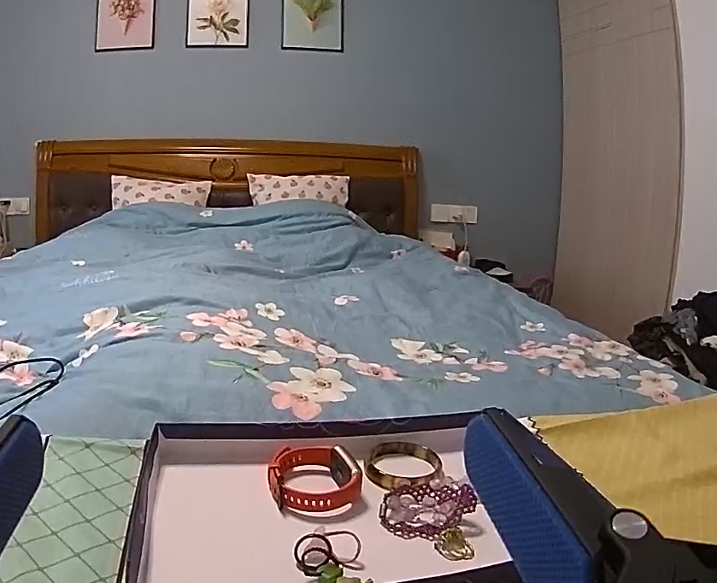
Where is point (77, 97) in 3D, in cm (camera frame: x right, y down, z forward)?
(-130.5, -93.3, 211.8)

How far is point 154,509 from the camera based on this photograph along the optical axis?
1.019ft

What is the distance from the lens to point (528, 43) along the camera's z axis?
2.52 meters

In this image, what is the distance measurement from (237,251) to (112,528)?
1.48m

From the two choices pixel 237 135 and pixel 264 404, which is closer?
pixel 264 404

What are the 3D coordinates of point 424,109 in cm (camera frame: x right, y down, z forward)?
(34.8, -88.2, 248.3)

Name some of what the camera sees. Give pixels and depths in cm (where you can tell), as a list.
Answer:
- orange watch (316, 479): 37.7 cm
- bangle (406, 463)
- purple bead bracelet (427, 509)
- bed (214, 265)

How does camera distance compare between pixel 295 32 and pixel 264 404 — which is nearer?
pixel 264 404

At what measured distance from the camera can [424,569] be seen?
28.8 cm

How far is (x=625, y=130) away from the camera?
215.2 cm

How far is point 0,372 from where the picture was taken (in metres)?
0.69

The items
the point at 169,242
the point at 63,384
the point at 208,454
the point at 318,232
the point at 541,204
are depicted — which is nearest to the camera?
the point at 208,454

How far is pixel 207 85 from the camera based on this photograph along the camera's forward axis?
224.4 centimetres

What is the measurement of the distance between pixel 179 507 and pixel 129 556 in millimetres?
95

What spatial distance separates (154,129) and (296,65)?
29.03 inches

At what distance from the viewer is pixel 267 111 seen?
7.644 feet

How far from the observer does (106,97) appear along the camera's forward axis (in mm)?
2153

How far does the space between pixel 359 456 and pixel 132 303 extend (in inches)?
27.00
